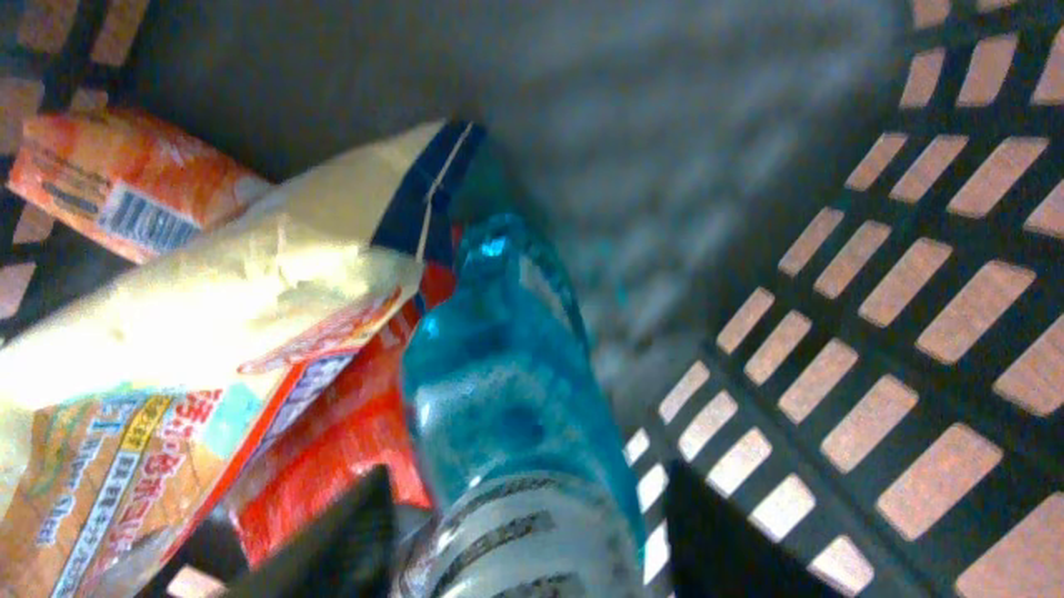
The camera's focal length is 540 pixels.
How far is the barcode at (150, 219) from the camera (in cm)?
16.3
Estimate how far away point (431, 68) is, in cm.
19.6
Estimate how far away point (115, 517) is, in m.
0.139
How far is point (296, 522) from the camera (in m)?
0.178
